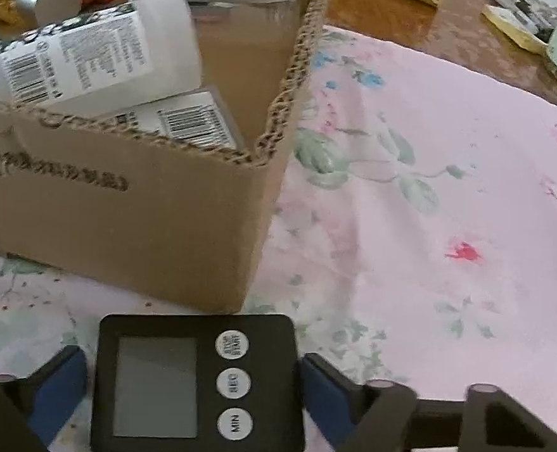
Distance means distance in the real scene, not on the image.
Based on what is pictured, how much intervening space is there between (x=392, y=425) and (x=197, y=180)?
7.2 centimetres

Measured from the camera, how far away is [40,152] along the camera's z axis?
0.115 metres

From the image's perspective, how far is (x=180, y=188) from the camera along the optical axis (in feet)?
0.384

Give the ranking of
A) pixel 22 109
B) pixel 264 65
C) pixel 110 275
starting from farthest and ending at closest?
1. pixel 264 65
2. pixel 110 275
3. pixel 22 109

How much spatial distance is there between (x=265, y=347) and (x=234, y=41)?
0.184 metres

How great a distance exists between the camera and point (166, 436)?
0.431 ft

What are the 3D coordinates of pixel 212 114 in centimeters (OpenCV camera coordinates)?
(-2.7, -4.7, 19.4)

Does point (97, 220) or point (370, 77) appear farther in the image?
point (370, 77)

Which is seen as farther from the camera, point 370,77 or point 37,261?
point 370,77

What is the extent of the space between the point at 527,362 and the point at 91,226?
7.14 inches

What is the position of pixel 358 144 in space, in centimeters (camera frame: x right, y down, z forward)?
(4.3, -4.3, 24.4)

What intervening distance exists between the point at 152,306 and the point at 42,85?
0.302ft

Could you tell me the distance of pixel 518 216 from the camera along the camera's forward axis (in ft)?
0.771

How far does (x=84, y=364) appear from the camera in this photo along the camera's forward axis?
13.3cm

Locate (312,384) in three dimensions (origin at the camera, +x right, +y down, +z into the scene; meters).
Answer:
(0.011, 0.045, 0.129)

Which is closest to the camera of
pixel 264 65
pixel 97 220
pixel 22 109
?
pixel 22 109

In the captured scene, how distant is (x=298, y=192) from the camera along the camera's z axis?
0.703 ft

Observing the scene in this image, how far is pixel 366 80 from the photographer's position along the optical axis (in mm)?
289

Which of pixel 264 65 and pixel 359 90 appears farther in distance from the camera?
pixel 359 90

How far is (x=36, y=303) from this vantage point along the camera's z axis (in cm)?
15.8

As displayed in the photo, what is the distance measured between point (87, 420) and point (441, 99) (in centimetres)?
27.4

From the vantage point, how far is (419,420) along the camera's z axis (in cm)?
8.6

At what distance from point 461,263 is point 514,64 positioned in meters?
0.261
